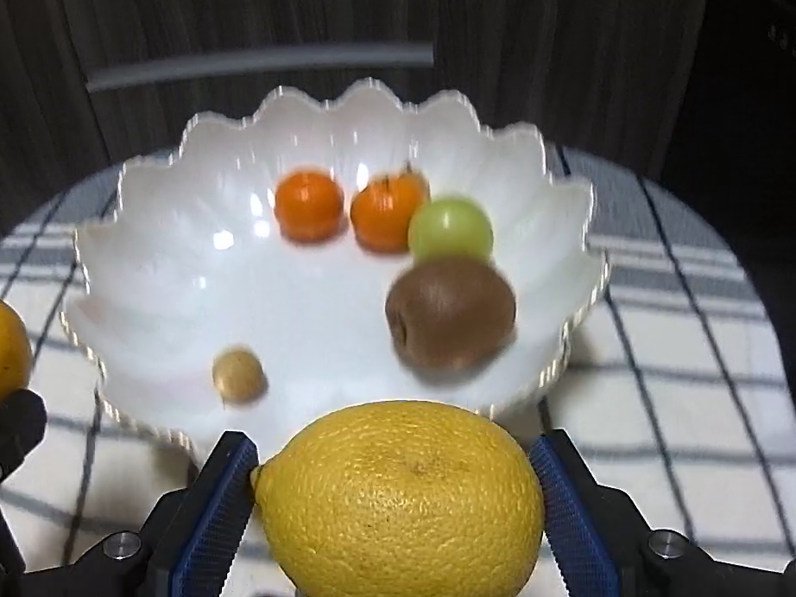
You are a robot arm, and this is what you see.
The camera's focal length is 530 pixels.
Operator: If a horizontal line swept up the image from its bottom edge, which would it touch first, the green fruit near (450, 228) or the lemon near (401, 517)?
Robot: the lemon
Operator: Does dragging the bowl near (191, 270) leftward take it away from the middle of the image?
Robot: yes
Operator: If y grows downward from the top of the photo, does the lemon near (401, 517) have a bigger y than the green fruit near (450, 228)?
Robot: yes
